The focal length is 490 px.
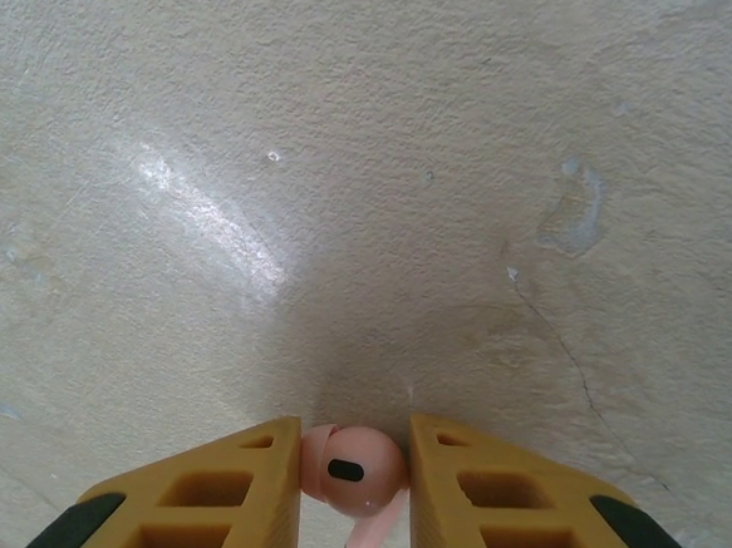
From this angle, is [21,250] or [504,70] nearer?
[504,70]

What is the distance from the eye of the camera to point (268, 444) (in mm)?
82

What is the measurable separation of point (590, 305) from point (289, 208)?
0.05m

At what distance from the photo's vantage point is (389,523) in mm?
97

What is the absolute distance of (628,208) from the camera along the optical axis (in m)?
0.07

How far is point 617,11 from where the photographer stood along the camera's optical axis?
6.5cm

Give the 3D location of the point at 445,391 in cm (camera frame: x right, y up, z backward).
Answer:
(1.4, -2.1, -9.0)

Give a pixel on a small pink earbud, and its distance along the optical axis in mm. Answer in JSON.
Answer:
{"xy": [357, 470], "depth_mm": 85}

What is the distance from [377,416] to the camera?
9.5cm

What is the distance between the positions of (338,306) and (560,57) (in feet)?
0.17

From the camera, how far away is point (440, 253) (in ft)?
0.27

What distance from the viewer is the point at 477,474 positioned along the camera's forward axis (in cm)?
7.2

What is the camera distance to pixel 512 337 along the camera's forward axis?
0.275 ft

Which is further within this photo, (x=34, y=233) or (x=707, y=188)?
(x=34, y=233)

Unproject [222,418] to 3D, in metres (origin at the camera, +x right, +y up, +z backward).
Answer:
(-0.030, -0.030, -0.103)

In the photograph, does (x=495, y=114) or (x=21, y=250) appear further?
(x=21, y=250)

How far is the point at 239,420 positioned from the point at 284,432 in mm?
22
